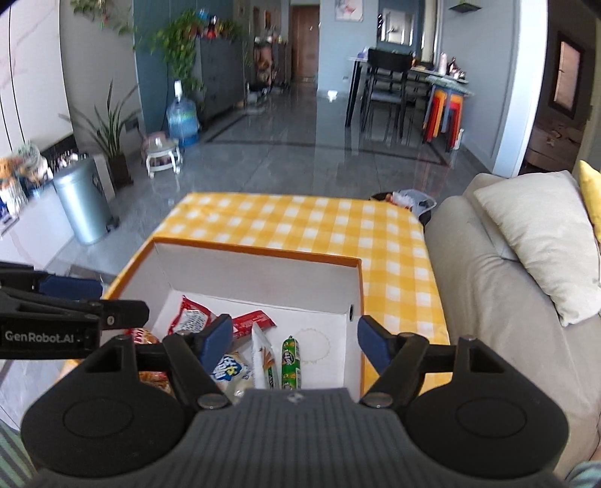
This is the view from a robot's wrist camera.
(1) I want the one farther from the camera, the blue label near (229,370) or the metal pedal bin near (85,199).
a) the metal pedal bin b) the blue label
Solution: a
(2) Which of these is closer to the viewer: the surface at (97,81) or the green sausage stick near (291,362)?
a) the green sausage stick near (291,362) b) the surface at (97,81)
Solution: a
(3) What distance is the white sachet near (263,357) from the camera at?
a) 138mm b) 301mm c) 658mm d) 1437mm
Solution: b
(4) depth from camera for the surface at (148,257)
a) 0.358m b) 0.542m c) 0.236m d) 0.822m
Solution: a
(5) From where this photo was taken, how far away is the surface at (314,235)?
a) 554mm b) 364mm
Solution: a
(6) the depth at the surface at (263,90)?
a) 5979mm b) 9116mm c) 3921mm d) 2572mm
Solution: c
